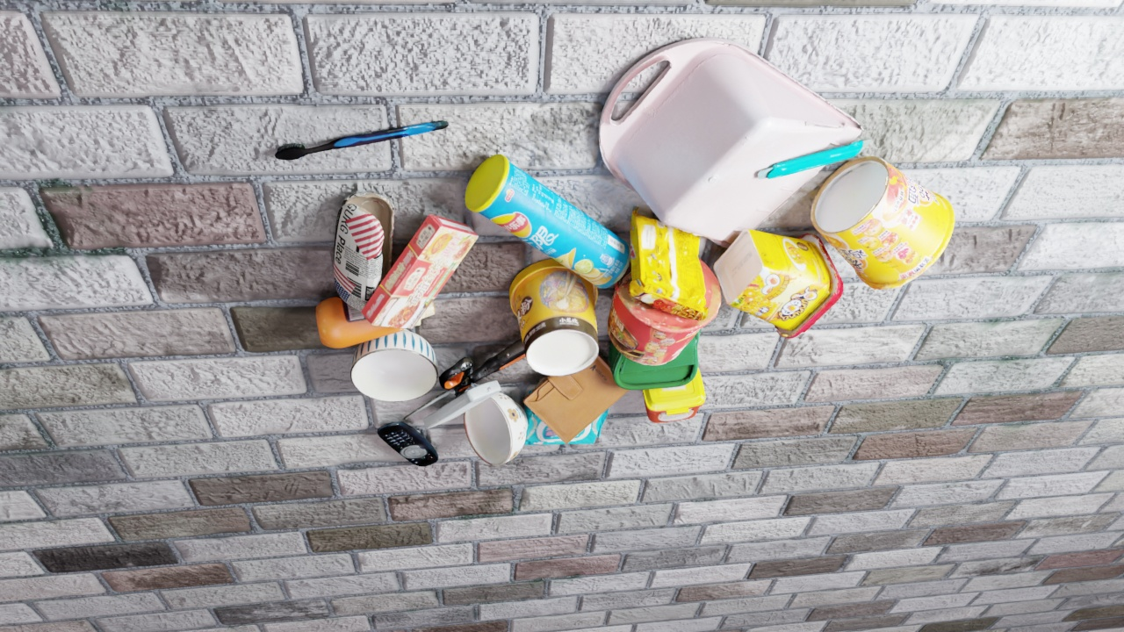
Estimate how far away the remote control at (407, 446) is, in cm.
128.8
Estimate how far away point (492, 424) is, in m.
1.196
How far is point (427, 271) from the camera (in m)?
0.957
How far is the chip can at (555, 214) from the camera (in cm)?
95.3
